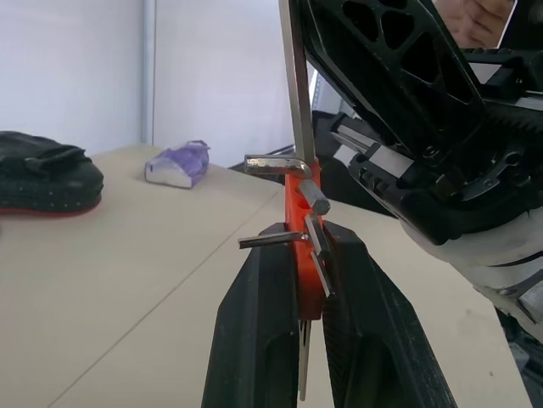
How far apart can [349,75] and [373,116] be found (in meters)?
0.018

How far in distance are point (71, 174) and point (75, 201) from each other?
4.0 centimetres

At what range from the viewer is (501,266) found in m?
0.131

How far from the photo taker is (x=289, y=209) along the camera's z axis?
0.304 feet

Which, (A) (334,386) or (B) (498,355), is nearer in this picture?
(A) (334,386)

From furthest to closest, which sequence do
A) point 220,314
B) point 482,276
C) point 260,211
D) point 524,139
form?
point 260,211 > point 482,276 > point 524,139 > point 220,314

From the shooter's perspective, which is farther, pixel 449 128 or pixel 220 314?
pixel 449 128

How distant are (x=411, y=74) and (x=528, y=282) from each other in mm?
111

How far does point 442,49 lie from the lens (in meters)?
0.077

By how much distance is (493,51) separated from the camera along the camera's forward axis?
0.100 metres

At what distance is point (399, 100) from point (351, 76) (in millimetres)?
14

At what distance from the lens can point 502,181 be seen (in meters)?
0.095

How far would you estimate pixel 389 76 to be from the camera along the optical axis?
7.8 centimetres

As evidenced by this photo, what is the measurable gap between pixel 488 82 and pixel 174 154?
61.7 cm

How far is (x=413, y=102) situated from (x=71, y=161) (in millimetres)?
533

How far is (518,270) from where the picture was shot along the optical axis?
0.132 metres

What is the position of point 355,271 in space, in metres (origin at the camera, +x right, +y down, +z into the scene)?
(0.018, 0.014, 0.071)

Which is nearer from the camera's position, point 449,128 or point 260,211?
point 449,128

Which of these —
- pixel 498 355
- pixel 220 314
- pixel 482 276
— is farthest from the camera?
pixel 498 355

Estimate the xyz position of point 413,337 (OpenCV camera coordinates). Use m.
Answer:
(0.026, 0.025, 0.062)

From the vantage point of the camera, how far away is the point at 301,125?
89 mm

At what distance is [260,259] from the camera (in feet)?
0.238

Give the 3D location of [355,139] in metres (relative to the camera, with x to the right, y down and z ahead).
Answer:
(0.032, -0.025, 0.129)
